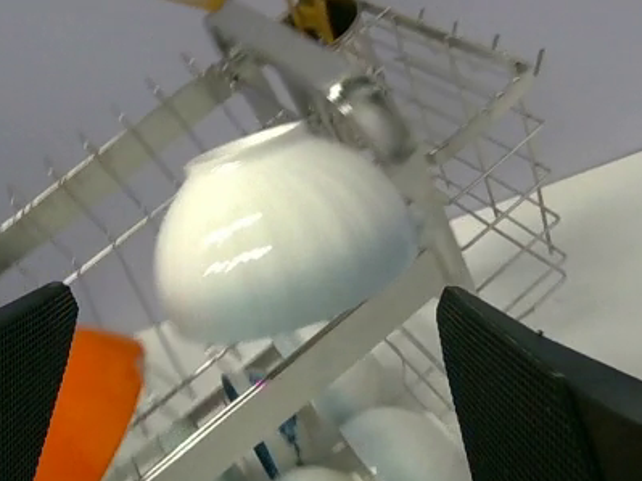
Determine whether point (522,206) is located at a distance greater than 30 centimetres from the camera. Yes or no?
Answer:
yes
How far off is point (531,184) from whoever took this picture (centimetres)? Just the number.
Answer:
72.9
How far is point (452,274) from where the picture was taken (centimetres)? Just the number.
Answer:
29.6
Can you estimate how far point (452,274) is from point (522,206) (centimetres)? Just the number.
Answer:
46.5
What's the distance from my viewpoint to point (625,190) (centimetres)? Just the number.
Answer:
68.9
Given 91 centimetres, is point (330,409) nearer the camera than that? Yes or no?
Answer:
yes
